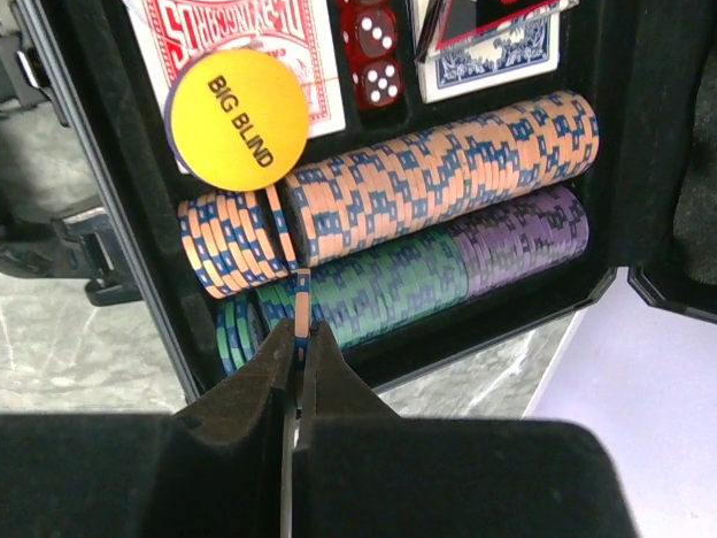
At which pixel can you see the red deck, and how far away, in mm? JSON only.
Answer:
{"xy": [217, 23], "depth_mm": 156}

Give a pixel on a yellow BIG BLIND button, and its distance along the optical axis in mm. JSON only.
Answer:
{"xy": [238, 118], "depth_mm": 167}

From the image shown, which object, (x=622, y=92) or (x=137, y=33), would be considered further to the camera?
(x=622, y=92)

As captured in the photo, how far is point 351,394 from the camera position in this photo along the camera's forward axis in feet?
0.29

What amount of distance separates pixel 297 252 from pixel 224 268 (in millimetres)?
34

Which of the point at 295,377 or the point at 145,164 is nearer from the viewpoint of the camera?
the point at 295,377

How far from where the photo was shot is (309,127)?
7.35 inches

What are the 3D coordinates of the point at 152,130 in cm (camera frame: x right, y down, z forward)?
(-6.9, -4.6, 16.1)

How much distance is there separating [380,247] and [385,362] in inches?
2.16

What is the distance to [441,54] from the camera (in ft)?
0.64

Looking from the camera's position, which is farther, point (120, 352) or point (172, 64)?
point (120, 352)

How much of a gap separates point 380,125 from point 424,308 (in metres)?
0.08

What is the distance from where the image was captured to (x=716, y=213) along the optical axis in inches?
9.29

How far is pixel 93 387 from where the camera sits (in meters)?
0.23

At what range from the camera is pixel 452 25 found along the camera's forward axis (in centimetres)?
18.7

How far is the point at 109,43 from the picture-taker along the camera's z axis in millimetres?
137

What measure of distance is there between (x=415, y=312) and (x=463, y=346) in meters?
0.04

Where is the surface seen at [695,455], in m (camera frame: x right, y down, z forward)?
(0.211, 0.117, 0.326)

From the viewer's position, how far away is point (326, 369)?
0.331ft
